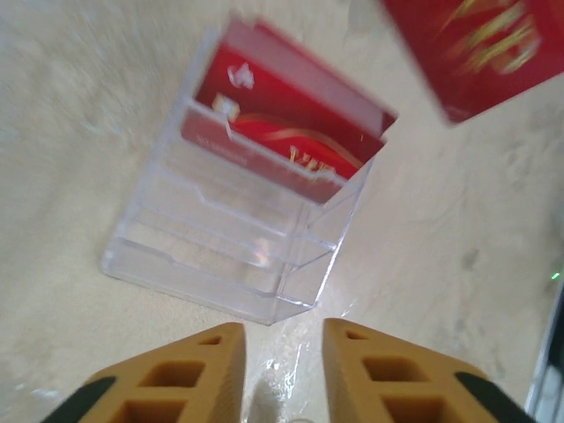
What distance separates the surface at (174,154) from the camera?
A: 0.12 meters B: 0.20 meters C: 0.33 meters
B: 0.20 meters
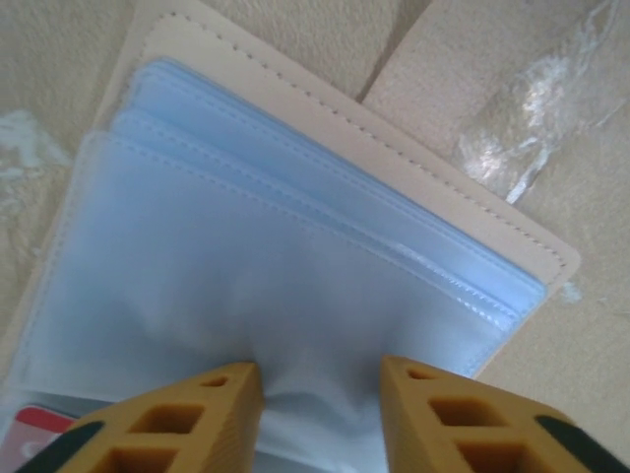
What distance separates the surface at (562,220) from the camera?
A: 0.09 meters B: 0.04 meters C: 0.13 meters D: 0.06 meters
A: 0.09 meters
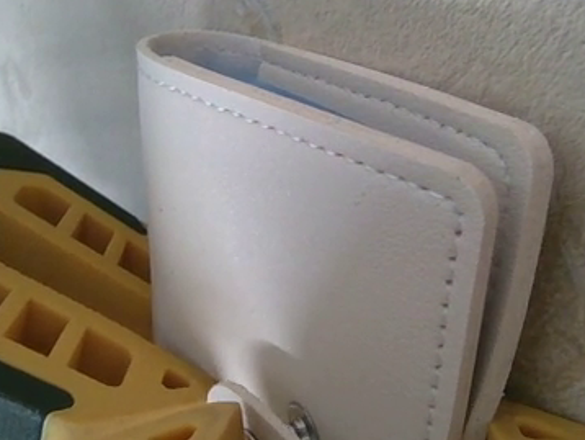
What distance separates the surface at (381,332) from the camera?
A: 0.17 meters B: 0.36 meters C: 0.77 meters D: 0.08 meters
D: 0.08 meters
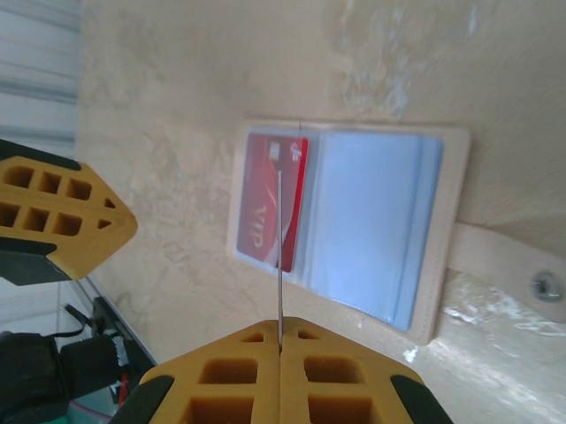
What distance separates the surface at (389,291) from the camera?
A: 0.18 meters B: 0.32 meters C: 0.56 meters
A: 0.18 meters
